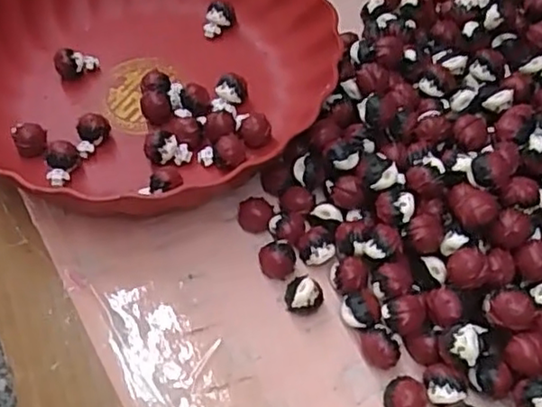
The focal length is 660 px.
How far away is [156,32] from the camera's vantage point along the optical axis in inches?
19.60

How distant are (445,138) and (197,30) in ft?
0.700

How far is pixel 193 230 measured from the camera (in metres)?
0.381

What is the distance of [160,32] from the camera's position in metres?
0.496

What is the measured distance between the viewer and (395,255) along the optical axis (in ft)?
1.101

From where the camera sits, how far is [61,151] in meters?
0.392

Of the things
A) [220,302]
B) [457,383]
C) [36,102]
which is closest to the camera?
[457,383]

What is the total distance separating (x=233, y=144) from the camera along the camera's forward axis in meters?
0.398

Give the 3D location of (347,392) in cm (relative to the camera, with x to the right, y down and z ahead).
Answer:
(3.7, 9.3, 32.3)

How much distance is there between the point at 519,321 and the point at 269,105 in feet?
0.732

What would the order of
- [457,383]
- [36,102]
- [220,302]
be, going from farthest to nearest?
[36,102] > [220,302] > [457,383]

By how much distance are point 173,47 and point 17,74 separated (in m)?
0.116

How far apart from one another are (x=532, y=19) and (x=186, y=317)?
300mm

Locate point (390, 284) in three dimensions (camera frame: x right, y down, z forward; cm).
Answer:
(5.8, 4.0, 32.7)

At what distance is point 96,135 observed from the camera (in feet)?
1.328

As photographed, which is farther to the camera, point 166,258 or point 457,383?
point 166,258

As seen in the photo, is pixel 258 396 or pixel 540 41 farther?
pixel 540 41

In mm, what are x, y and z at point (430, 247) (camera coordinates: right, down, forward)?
(81, 23, 341)

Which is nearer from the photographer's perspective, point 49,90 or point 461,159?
point 461,159

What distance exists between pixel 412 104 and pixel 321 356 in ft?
0.534

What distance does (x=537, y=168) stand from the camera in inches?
14.33

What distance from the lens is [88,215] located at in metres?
0.385

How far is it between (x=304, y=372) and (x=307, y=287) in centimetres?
4.2
